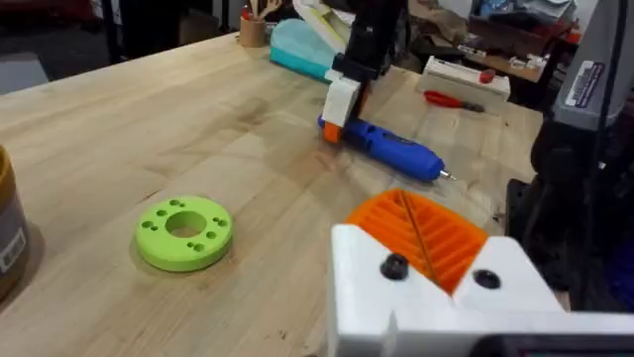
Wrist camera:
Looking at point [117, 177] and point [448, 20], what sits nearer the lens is point [117, 177].
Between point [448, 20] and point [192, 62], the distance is 1247 mm.
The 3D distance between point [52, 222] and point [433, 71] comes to 724 mm.
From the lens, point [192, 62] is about 709 mm away.
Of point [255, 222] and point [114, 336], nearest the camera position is point [114, 336].
